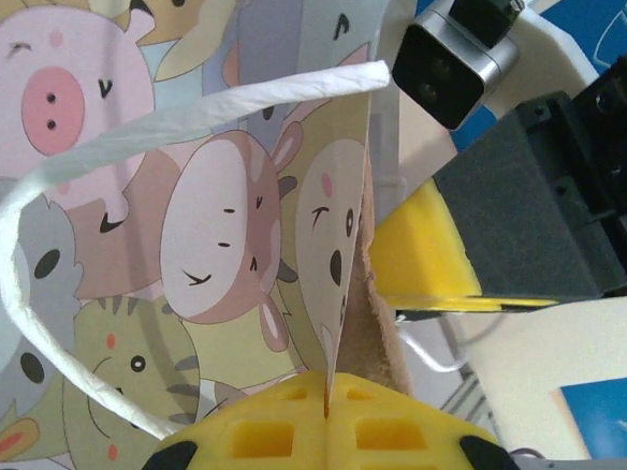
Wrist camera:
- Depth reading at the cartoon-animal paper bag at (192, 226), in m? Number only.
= 0.141
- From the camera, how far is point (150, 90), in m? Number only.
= 0.154
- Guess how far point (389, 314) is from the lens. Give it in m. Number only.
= 0.129
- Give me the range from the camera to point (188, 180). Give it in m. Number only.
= 0.141
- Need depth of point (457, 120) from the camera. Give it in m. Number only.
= 0.179
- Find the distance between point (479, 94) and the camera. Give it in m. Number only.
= 0.163
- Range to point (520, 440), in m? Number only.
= 0.706
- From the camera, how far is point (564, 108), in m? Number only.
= 0.127
